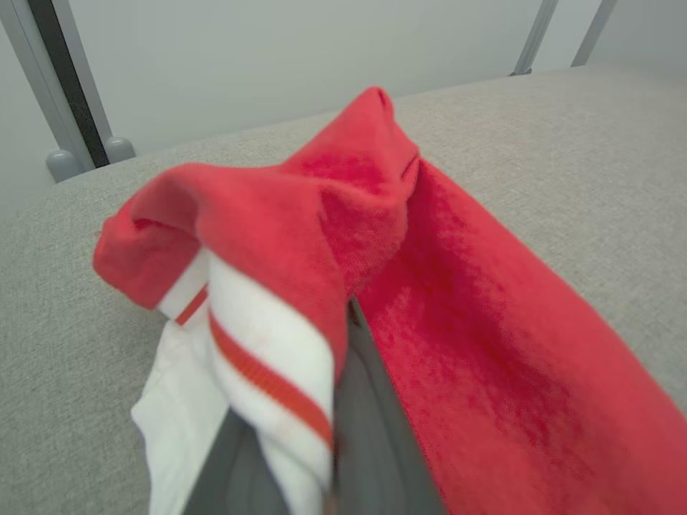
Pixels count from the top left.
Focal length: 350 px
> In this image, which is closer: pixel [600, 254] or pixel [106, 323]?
pixel [106, 323]
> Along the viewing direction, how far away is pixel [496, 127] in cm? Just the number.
33.5
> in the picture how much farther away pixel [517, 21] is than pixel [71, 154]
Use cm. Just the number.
39.6
